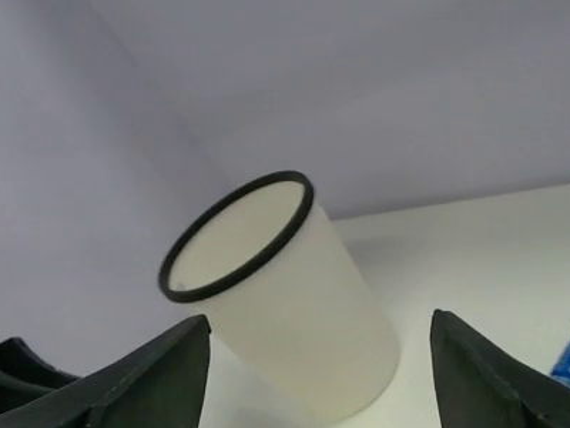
* **distance the surface at column 23, row 39 to the surface at column 305, row 143:** 45.1cm
* **the surface at column 537, row 167/the surface at column 374, row 206 closer to camera:** The surface at column 537, row 167
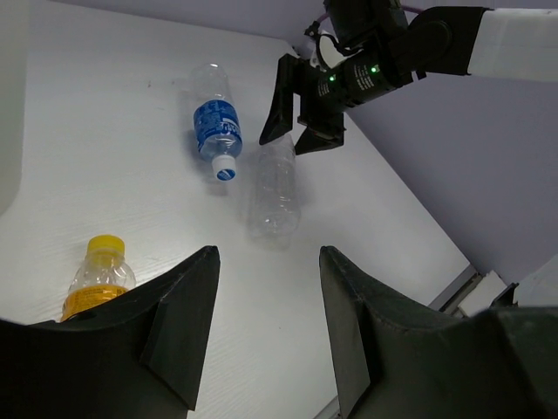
* **distance the surface at column 257, row 288 to the surface at column 292, row 349:** 8.0cm
* **the surface at column 199, row 183/the surface at column 292, row 349 closer to camera:** The surface at column 292, row 349
